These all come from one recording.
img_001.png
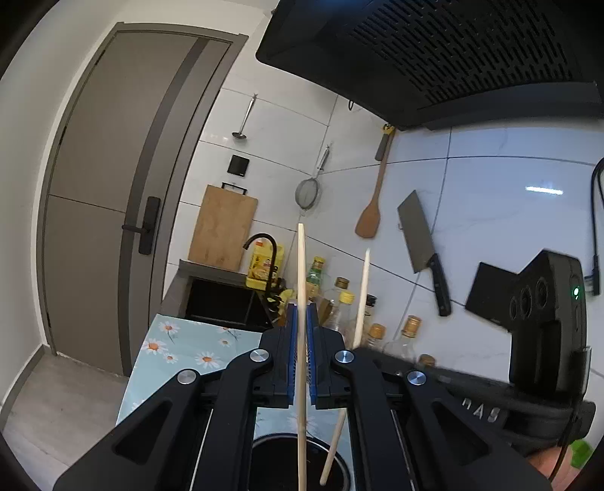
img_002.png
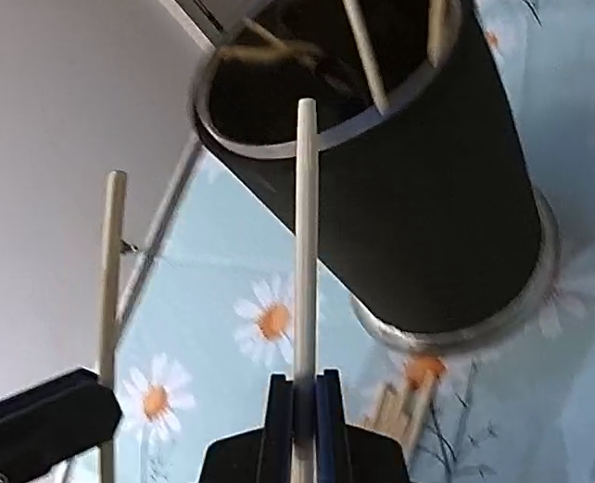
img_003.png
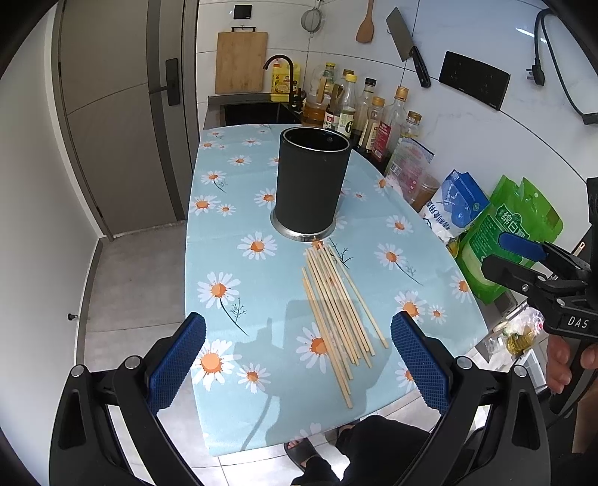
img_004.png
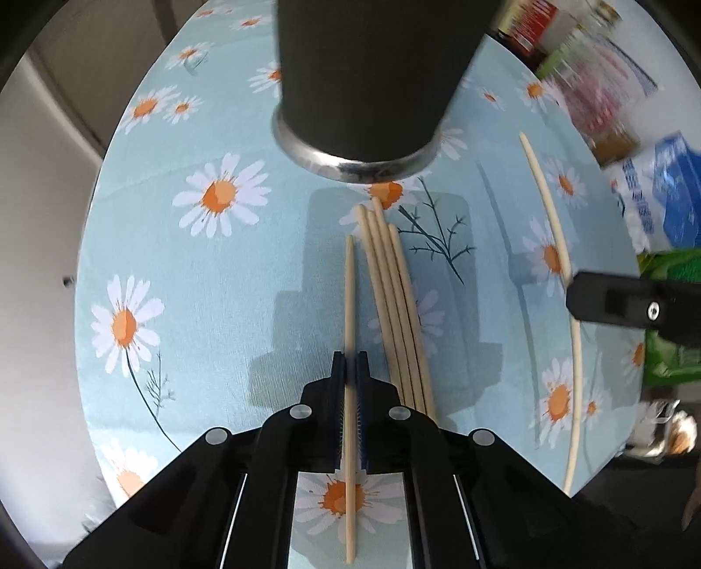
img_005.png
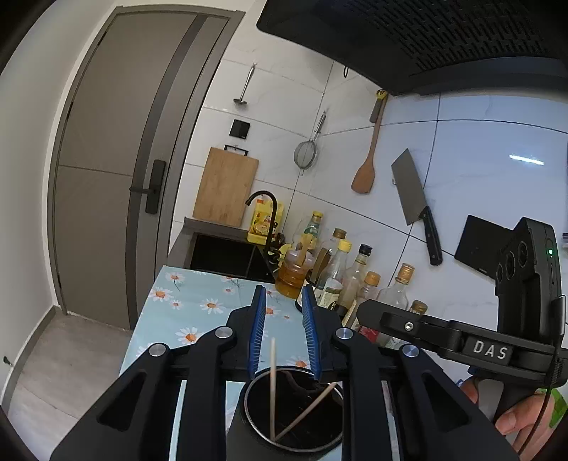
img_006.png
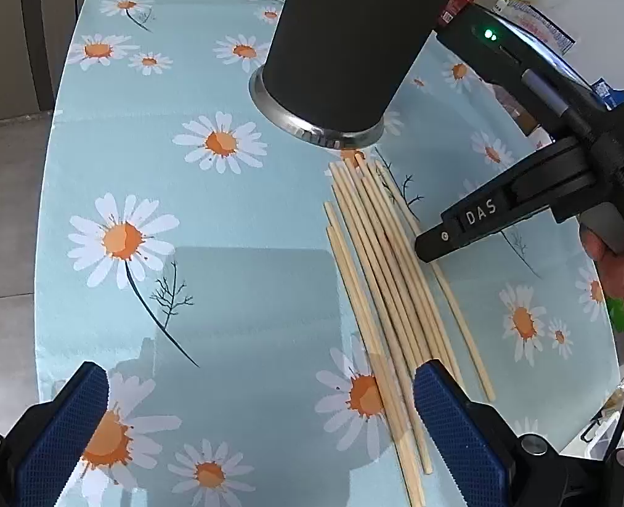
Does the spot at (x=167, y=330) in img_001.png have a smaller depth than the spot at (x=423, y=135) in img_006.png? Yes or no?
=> no
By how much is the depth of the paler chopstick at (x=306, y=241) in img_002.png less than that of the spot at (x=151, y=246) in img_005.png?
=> 91.3 cm
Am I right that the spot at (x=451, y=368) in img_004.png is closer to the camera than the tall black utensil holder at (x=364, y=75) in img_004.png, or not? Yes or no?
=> no
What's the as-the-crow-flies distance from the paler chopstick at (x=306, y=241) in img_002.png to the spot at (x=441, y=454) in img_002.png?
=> 16.6 cm
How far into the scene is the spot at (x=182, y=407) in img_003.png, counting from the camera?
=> 80.2 cm
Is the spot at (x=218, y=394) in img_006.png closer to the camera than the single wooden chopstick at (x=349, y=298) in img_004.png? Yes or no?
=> no
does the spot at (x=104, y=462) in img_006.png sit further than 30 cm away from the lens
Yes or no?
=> no
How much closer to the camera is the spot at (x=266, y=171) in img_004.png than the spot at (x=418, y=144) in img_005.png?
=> 30.1 cm
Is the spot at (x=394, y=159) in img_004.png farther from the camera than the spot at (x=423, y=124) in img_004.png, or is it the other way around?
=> the spot at (x=394, y=159) in img_004.png
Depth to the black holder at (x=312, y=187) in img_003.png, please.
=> 32.4 cm
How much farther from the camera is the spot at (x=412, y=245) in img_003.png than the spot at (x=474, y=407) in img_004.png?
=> 28.8 cm
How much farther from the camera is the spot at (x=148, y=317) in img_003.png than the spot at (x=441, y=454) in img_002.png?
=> 84.2 cm
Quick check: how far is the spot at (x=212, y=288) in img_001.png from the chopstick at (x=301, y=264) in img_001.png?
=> 98.2 cm
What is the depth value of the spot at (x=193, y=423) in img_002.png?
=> 33.5 cm
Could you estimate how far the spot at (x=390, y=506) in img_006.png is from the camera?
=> 16.7 cm
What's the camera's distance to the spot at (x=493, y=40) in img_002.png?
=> 36.4 cm
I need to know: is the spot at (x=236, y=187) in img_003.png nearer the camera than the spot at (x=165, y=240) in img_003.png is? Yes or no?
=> yes
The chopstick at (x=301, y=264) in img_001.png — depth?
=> 14.3 cm
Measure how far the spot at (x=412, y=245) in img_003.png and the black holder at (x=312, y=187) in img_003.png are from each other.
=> 24.0 cm
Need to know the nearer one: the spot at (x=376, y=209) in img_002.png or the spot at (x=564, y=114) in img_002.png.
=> the spot at (x=376, y=209) in img_002.png
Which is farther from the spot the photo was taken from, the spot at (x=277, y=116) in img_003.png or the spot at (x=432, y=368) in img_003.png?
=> the spot at (x=277, y=116) in img_003.png
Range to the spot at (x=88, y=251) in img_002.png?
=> 159.3 cm
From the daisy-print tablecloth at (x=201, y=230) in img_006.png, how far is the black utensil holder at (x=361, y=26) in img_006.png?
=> 16.0 cm
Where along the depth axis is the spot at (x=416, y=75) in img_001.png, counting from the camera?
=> 33.0 cm
